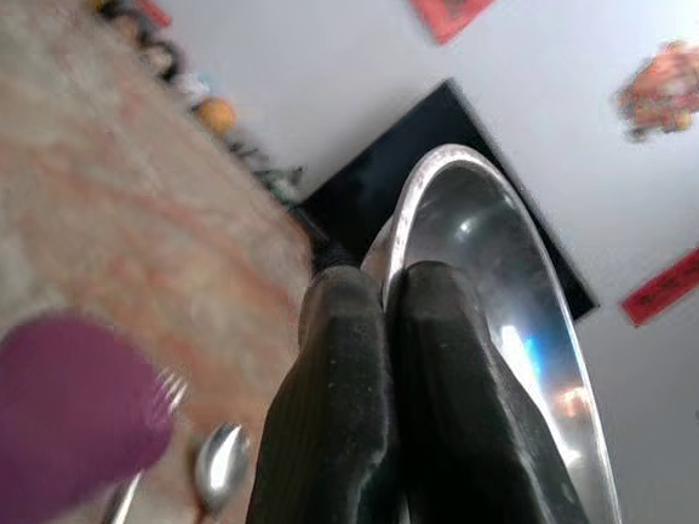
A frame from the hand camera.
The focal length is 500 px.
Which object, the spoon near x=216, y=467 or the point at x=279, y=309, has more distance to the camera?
point at x=279, y=309

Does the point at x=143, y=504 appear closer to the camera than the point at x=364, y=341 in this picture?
No

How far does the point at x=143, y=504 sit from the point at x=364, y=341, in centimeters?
22.6

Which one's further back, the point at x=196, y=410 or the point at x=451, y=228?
point at x=196, y=410

